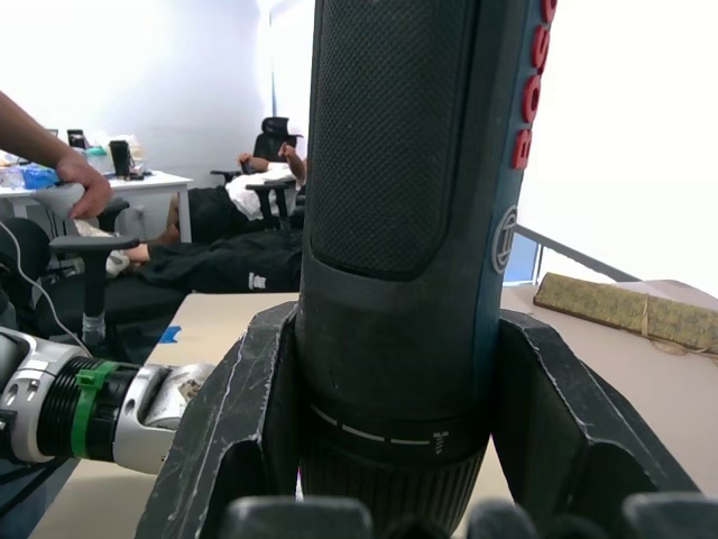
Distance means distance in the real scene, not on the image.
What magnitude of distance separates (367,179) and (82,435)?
267 mm

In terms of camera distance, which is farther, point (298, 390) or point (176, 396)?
point (176, 396)

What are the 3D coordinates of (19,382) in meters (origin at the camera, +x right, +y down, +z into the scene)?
(-0.196, 0.067, 0.252)

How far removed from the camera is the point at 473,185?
6.1cm

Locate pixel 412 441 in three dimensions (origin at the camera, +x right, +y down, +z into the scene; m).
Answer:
(0.009, 0.029, 0.073)

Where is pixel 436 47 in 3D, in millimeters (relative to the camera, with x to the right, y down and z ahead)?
(10, -28, 56)

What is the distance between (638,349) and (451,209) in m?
0.584

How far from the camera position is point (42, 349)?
0.270 meters

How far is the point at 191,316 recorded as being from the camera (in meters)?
0.575

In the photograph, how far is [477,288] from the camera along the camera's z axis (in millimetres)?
66

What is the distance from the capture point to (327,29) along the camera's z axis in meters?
0.061

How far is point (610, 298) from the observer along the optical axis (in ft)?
1.980

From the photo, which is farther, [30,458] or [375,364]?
[30,458]

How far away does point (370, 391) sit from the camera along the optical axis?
0.231ft

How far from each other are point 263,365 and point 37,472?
32.4 centimetres

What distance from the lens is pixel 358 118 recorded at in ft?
0.199

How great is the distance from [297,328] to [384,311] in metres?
0.019

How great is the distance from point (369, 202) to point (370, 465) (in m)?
0.044

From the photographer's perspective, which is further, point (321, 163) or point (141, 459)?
point (141, 459)

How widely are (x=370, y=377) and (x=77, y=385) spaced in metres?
0.253

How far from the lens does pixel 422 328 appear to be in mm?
66
